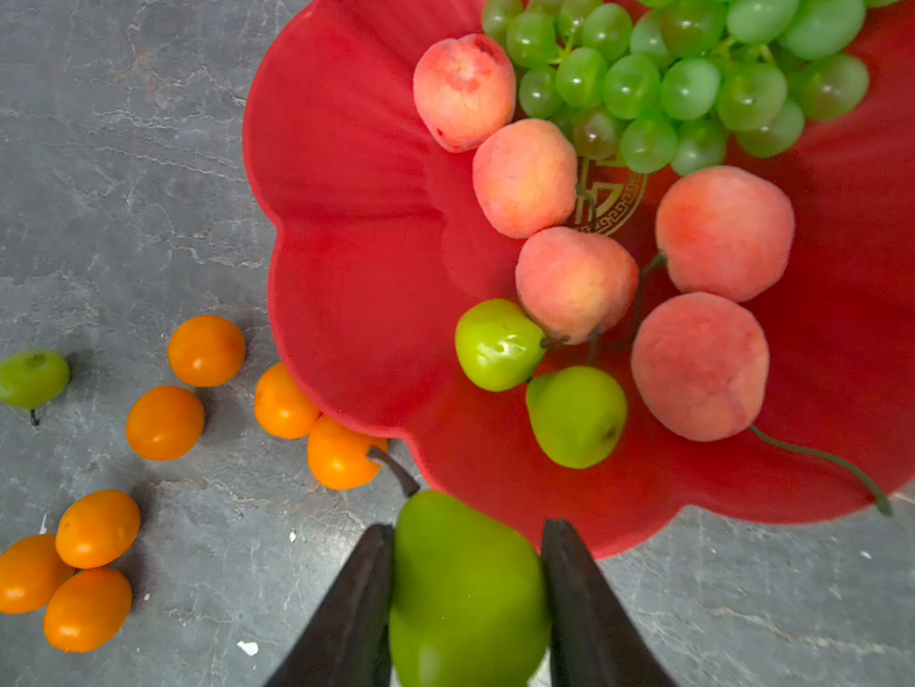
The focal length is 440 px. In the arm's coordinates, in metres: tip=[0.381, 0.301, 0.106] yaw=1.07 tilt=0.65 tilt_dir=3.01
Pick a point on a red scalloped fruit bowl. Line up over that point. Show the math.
Red scalloped fruit bowl: at (342, 176)
Spot straight below the gripper: (470, 545)
Offset right in the picture ≈ -0.074 m
Offset up in the picture ≈ 0.108 m
Picture right, in the arm's axes = (cos(yaw), sin(yaw)) = (cos(1.07), sin(1.07)) = (0.480, 0.877)
Picture up, in the arm's axes = (-sin(yaw), cos(yaw)) = (-0.877, 0.480)
Move = offset right × picture right + offset up × picture up = -0.074 × (0.480, 0.877) + 0.108 × (-0.877, 0.480) = (-0.130, -0.013) m
Goal = tip + move = (0.381, 0.301) + (-0.130, -0.013) = (0.251, 0.288) m
Length of the move = √((-0.130)² + (-0.013)²) = 0.131 m
Lined up already (within 0.02 m)? 0.131 ≥ 0.02, so no
